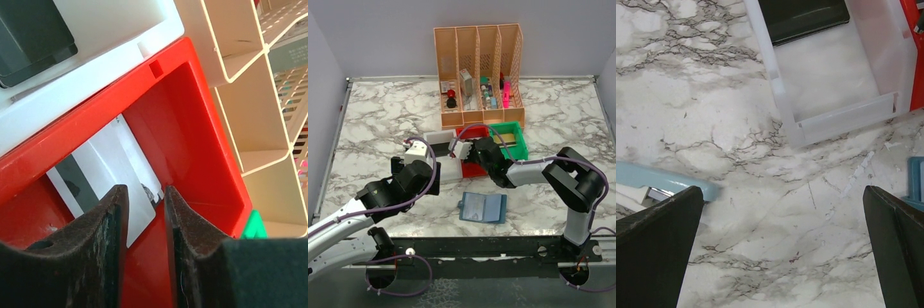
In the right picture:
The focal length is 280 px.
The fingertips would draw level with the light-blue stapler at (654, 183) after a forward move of 6.9 cm.
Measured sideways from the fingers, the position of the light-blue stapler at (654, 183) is 12.7 cm to the left.
